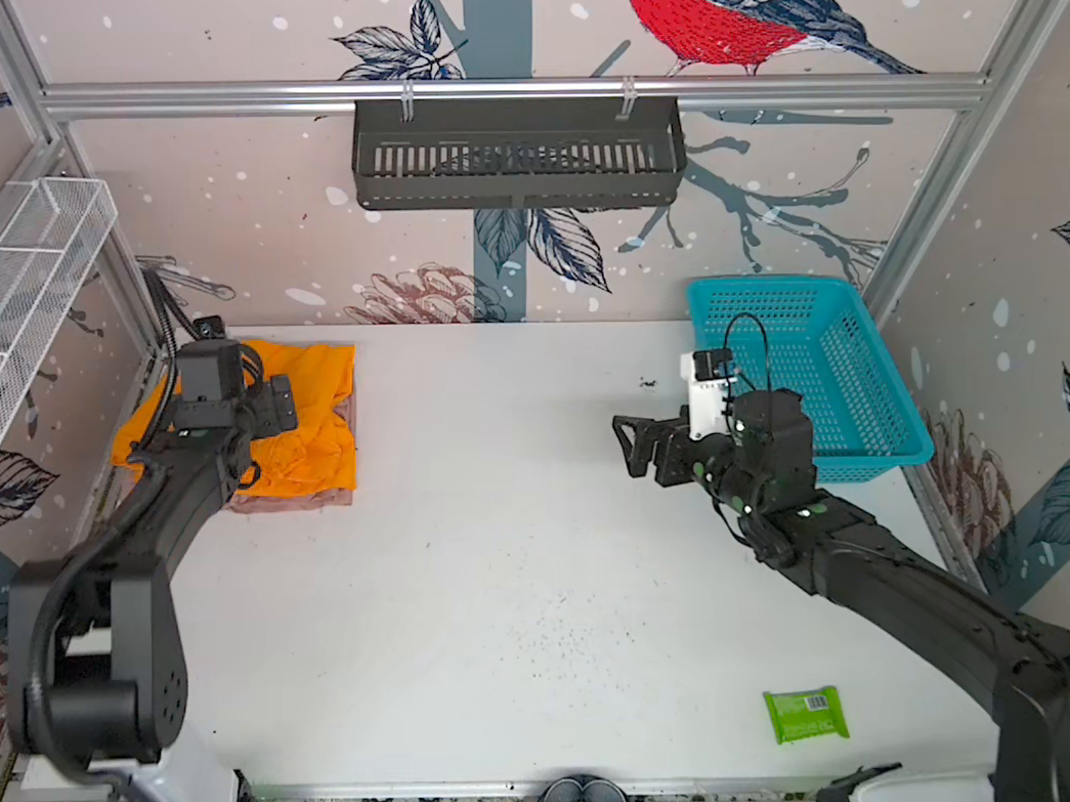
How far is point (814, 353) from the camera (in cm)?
119.2
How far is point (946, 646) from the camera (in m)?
0.51
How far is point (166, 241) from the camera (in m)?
1.15
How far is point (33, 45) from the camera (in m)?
0.90
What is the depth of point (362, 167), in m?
0.94
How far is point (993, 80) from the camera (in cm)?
92.1
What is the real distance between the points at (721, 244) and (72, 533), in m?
1.05
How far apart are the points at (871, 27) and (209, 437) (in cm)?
90.7
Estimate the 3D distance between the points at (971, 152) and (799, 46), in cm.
28.8
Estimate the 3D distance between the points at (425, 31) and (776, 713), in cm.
89.9
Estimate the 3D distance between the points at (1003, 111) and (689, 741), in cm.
86.9
